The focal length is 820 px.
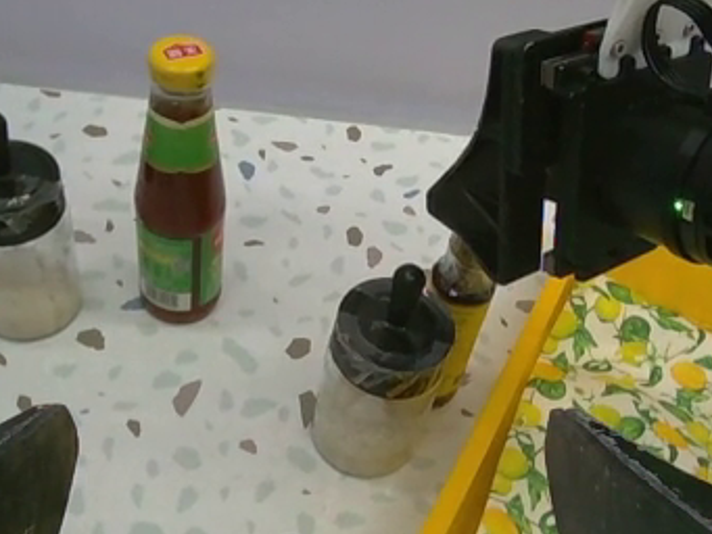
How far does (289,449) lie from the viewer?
0.480 metres

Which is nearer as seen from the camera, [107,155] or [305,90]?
[107,155]

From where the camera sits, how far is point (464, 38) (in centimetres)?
67.9

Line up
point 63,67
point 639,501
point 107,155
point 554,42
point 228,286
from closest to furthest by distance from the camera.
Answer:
1. point 639,501
2. point 554,42
3. point 228,286
4. point 107,155
5. point 63,67

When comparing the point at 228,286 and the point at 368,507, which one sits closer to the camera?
the point at 368,507

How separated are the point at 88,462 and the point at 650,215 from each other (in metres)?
0.330

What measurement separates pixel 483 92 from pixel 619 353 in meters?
0.278

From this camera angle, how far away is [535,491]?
0.451 metres

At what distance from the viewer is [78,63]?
693 millimetres

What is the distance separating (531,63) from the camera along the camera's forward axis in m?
0.289

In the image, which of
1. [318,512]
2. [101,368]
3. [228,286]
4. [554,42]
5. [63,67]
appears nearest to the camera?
[554,42]

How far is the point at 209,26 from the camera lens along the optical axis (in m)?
0.669

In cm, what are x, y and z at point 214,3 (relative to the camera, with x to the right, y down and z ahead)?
(-11.3, -21.0, 65.5)

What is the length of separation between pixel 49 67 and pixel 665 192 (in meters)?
0.575

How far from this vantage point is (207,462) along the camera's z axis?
18.32 inches

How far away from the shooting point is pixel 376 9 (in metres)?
0.658

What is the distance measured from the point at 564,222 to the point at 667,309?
0.294m

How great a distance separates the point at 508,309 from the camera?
0.579 m

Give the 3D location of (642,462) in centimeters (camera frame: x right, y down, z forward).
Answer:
(4.0, 2.7, 11.2)

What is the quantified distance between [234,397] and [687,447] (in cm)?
26.9

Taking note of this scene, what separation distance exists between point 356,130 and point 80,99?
226 mm

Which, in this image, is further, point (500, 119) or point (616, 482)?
point (500, 119)

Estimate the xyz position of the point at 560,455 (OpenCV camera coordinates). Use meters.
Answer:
(0.035, 0.033, 0.139)
